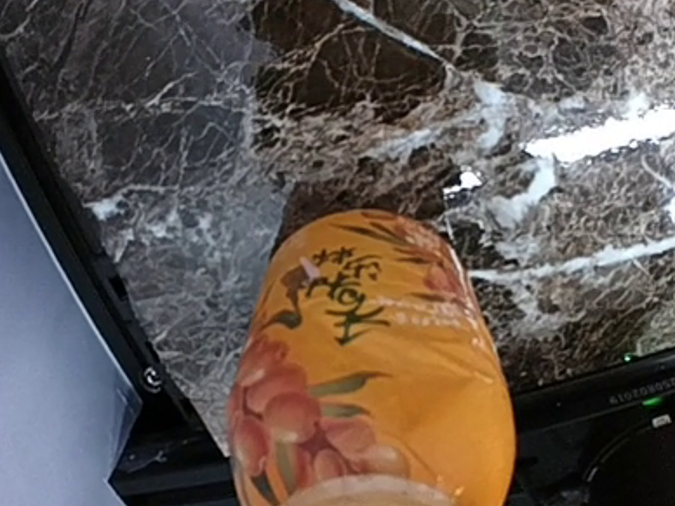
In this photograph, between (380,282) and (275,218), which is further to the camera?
(275,218)

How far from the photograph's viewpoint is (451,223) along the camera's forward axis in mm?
172

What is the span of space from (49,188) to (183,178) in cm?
8.5

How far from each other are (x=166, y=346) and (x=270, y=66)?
0.10 m

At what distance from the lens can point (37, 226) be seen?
0.22 metres

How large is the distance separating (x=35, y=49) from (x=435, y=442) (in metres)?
0.15

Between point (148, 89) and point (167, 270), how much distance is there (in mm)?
57

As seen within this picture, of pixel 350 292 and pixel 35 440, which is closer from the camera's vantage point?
pixel 350 292

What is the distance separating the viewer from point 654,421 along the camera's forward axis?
0.18m

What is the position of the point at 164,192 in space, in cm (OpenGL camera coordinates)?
(-5.1, 1.8, -17.1)

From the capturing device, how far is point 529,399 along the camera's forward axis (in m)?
0.20

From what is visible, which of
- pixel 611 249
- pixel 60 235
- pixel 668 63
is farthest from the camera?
pixel 60 235

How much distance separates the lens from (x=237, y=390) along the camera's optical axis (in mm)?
117

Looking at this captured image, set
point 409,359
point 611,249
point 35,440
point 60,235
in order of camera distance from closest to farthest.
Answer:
point 409,359 → point 611,249 → point 35,440 → point 60,235

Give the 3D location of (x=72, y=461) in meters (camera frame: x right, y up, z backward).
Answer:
(-0.107, -0.083, -0.213)

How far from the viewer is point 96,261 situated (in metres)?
0.20

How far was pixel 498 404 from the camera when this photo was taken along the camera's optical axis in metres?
0.11

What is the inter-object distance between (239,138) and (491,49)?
2.86 inches

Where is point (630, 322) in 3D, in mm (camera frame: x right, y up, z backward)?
(99, -22, -184)

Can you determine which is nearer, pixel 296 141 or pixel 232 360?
pixel 296 141

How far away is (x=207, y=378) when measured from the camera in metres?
0.20

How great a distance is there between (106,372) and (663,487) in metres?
0.23

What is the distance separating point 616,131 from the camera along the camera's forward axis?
0.513 ft
